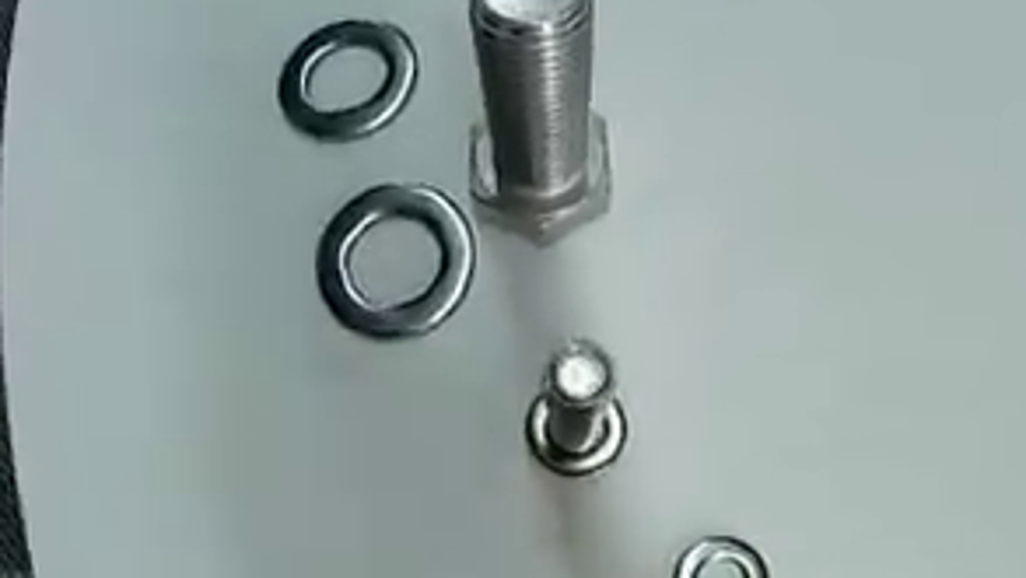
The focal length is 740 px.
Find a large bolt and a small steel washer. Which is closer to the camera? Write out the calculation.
Large bolt: pixel (541, 141), depth ~ 13.5 cm
Small steel washer: pixel (386, 43), depth ~ 18.4 cm
Compare the depths: 13.5 < 18.4
Closer: large bolt
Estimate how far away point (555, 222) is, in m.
0.160
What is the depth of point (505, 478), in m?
0.154
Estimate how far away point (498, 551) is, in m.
0.150
